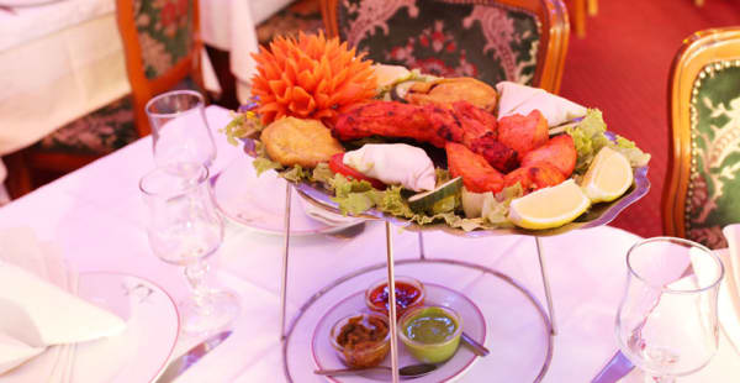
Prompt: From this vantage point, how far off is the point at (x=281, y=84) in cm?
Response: 89.2 cm.

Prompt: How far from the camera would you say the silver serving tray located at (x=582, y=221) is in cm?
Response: 77.0 cm.

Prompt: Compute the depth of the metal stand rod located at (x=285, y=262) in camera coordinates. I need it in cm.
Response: 93.2 cm.

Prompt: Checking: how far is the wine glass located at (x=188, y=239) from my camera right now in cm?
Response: 97.6 cm.

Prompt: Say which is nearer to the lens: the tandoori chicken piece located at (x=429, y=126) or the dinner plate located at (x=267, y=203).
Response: The tandoori chicken piece.

